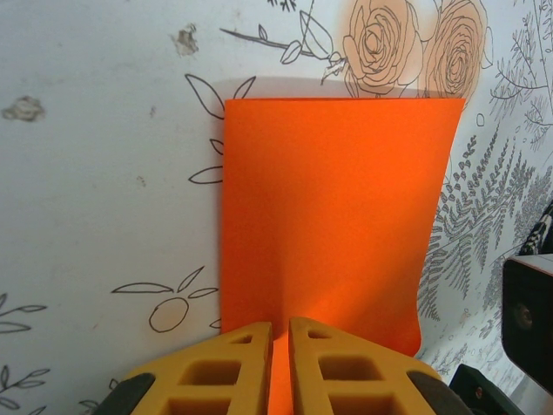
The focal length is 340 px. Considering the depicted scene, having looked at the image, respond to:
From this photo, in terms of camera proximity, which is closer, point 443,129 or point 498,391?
point 443,129

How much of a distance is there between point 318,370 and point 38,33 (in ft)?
0.23

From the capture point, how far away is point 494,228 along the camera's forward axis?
19.2cm

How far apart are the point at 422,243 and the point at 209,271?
0.310 feet

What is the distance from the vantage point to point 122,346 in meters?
0.07

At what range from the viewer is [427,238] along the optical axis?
136 millimetres

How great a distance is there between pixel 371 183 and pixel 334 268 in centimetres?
2.7

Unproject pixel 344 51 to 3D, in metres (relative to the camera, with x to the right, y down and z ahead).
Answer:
(0.016, -0.036, 0.079)

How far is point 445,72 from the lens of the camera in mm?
110

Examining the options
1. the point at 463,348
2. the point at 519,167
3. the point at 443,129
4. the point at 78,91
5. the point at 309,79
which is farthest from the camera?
the point at 463,348

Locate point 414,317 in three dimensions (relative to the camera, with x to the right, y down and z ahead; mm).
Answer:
(63, 50, 156)

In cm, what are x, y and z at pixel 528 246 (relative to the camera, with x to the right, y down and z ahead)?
(18.1, 2.8, 24.6)

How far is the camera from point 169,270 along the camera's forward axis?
2.67 inches

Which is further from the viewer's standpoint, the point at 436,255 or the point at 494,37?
the point at 436,255

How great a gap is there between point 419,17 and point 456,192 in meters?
0.08

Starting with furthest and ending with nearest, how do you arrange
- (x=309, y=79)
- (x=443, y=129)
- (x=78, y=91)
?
(x=443, y=129) → (x=309, y=79) → (x=78, y=91)

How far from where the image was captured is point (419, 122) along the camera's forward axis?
10.5 cm

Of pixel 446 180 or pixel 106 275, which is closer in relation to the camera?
pixel 106 275

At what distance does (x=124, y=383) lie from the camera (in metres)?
0.06

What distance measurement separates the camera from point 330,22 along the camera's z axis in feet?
0.24

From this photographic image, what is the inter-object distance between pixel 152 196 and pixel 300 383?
0.141ft

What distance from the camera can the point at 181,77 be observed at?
5.8 centimetres

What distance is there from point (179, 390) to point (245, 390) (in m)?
0.01
